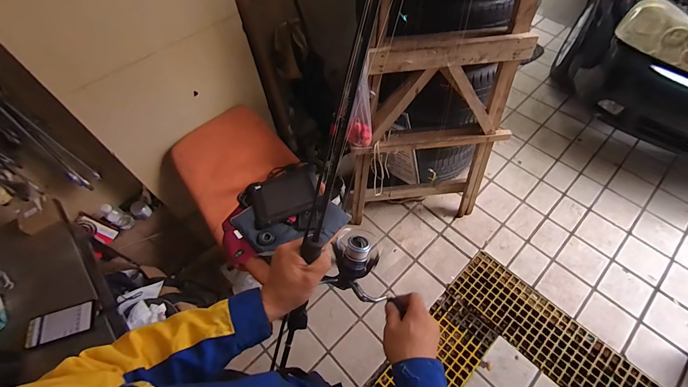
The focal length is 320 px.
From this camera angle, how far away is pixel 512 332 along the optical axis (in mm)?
1487

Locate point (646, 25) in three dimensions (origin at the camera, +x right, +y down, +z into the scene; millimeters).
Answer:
(1539, -855, 1616)

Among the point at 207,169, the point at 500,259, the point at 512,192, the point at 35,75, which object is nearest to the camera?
the point at 35,75

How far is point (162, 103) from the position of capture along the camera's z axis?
112.3cm

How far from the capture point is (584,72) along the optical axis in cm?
198.3

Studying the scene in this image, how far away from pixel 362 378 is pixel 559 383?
2.775ft

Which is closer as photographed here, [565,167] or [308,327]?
[308,327]

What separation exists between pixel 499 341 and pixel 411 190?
2.682 ft

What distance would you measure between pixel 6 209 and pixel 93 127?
16.51 inches

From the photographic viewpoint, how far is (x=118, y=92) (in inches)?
39.70

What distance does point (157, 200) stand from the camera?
1412mm

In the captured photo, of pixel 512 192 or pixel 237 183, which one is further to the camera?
pixel 512 192

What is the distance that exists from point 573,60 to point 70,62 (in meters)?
2.60

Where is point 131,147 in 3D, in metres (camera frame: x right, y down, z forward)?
(-0.785, -0.171, 1.173)

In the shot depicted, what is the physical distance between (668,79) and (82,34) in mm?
2451

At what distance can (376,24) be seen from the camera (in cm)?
101.3

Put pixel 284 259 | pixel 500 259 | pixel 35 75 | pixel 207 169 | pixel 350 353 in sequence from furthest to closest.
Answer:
pixel 500 259, pixel 350 353, pixel 207 169, pixel 35 75, pixel 284 259

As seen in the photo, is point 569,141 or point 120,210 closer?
point 120,210

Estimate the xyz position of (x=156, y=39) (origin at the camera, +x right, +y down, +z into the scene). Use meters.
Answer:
(-0.569, -0.469, 0.965)

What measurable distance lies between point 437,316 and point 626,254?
1056 mm

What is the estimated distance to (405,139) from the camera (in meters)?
1.37

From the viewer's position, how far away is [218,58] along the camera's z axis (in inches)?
44.46

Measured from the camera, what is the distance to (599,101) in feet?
6.03
